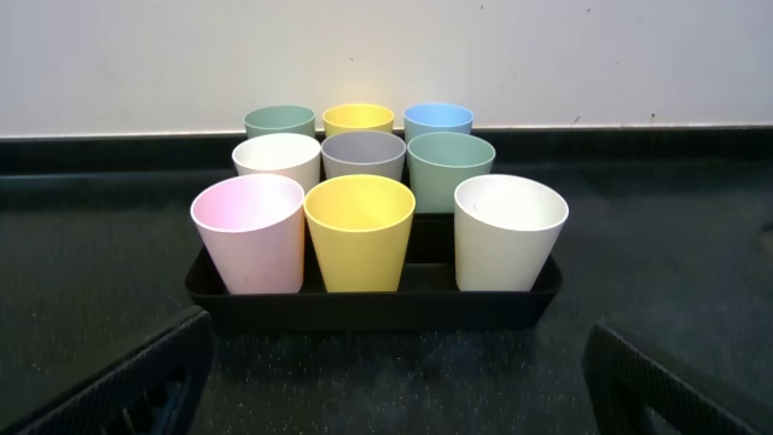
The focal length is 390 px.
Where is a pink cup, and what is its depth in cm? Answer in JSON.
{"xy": [248, 209], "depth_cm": 29.0}
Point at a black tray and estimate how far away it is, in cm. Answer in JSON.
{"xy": [428, 306], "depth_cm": 26.5}
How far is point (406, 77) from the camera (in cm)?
45.1
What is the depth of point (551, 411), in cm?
23.2
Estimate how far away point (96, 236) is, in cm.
37.9
